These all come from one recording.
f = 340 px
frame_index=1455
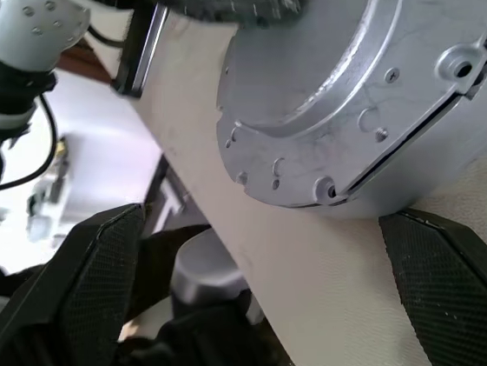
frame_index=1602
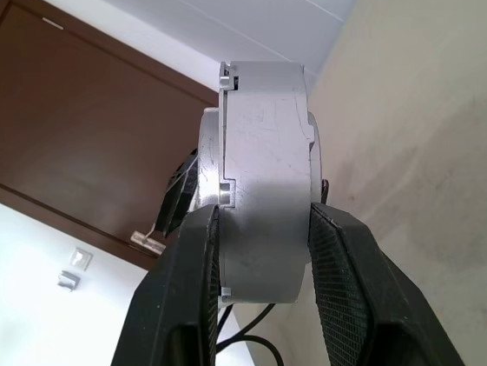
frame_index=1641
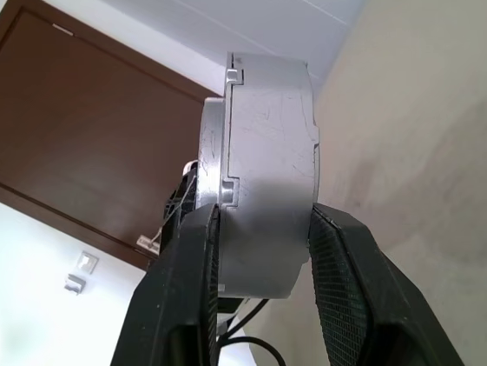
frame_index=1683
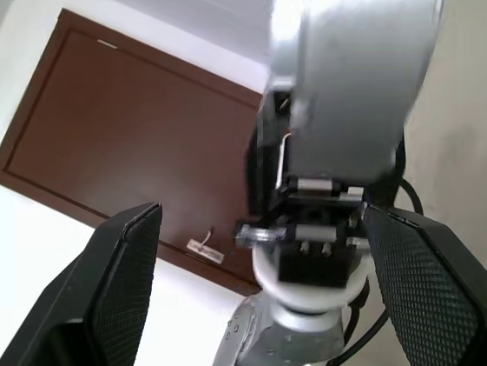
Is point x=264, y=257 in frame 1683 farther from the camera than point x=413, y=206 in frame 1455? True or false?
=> True.
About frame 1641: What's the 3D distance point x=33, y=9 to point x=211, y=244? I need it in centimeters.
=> About 159.3 cm.
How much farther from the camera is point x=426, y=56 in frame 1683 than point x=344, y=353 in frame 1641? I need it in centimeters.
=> 2.4 cm.
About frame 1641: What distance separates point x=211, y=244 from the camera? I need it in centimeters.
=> About 7.5 cm.
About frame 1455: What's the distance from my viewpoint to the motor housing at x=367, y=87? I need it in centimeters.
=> About 7.8 cm.
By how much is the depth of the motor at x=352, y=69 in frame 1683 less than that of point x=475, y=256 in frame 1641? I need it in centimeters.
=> 8.4 cm.
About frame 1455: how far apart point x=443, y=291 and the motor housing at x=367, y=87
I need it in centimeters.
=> About 4.7 cm.
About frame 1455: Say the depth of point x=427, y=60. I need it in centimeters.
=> About 6.9 cm.
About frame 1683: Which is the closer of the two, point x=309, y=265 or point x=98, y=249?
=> Point x=98, y=249.
